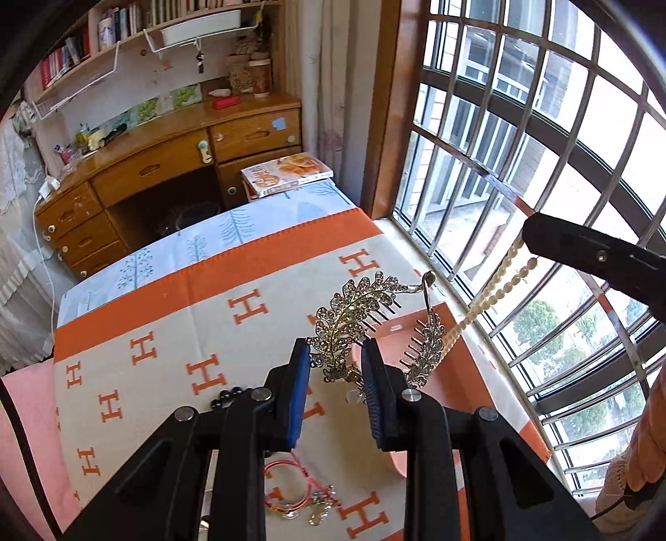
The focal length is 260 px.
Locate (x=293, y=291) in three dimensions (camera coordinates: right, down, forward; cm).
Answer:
(-5.3, 1.3, 34.9)

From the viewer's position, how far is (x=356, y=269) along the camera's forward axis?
374 millimetres

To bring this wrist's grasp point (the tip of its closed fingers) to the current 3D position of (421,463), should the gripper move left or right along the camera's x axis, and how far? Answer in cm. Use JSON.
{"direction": "right", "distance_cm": 2.3}

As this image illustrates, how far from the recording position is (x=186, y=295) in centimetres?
33.8

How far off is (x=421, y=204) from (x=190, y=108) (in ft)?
3.587

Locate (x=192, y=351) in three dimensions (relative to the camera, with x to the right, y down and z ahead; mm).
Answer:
(-180, 89, 289)

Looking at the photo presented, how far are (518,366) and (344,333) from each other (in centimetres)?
76.8

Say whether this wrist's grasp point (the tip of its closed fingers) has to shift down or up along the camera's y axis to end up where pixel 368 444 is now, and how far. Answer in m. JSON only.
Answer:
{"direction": "down", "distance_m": 0.140}

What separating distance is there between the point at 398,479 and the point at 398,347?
162 millimetres

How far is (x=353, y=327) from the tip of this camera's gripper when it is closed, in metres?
0.018

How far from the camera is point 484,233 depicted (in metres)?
0.600

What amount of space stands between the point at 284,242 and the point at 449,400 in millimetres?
331

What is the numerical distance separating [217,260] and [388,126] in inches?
25.25

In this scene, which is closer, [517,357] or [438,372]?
[438,372]

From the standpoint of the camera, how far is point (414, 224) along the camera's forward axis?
2.888 ft

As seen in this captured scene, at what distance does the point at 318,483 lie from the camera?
8.14 inches

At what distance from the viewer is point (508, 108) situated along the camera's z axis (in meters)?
0.372

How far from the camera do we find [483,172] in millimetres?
514

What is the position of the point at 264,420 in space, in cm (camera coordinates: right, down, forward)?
(-2.1, 4.3, 6.9)

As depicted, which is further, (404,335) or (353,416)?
(404,335)

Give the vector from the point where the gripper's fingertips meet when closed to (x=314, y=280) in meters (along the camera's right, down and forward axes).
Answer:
(-0.024, -0.038, 0.230)

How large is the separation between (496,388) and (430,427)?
0.295 m

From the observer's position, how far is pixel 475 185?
575mm

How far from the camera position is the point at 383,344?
301 millimetres

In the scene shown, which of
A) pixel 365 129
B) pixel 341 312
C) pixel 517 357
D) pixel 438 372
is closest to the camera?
pixel 341 312

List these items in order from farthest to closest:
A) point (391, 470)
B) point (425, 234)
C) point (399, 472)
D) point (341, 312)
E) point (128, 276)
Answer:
point (425, 234)
point (128, 276)
point (391, 470)
point (399, 472)
point (341, 312)

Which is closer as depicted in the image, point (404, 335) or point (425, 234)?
point (404, 335)
